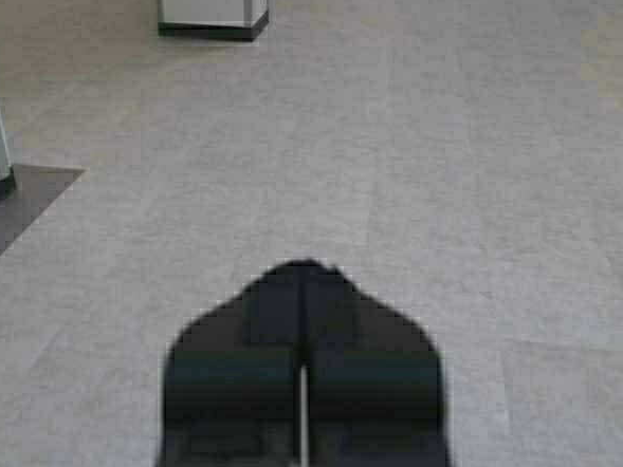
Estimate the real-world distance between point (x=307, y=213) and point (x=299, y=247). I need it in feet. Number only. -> 0.6
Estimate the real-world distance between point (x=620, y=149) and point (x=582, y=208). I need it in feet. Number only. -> 1.9
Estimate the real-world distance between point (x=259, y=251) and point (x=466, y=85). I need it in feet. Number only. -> 5.7
